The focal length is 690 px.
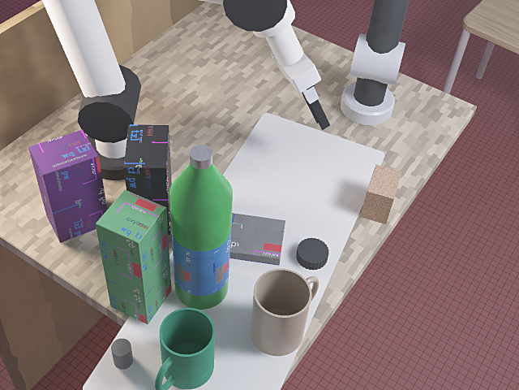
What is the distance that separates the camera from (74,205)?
1127mm

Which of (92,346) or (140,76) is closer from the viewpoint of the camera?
(140,76)

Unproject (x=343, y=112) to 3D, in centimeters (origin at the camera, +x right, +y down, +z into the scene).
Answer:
(17.5, -17.2, 143.1)

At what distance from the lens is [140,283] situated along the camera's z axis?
3.266ft

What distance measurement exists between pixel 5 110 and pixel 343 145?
64.9cm

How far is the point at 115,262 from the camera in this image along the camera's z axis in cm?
98.7

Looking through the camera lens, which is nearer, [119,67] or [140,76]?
[119,67]

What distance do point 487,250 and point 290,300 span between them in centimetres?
135.6

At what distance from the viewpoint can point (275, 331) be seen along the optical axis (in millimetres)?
1002

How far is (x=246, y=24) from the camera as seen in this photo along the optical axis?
103.8cm

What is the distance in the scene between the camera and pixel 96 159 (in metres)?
1.08

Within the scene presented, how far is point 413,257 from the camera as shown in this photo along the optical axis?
7.225 feet

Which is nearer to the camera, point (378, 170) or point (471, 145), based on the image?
point (378, 170)

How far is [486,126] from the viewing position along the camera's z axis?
264.6cm

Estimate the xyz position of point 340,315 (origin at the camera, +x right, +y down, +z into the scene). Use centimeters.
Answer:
(24.0, 35.8, 204.3)

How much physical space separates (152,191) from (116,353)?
0.863 ft

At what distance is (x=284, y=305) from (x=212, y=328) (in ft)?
0.53

